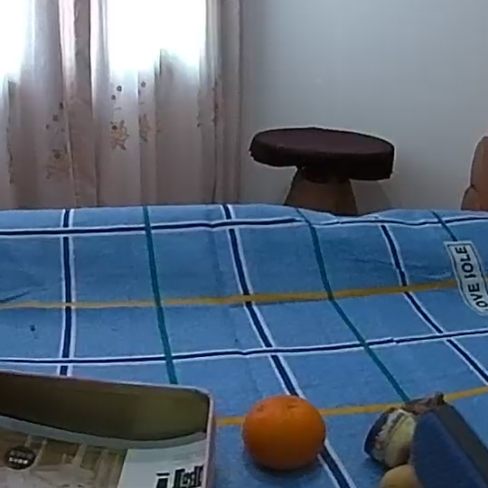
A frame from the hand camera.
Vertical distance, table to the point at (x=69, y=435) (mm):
0
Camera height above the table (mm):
225
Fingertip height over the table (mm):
144
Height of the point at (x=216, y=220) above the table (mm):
55
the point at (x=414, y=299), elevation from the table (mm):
0
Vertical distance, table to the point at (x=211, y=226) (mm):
52
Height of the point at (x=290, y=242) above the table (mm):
41
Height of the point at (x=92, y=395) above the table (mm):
34
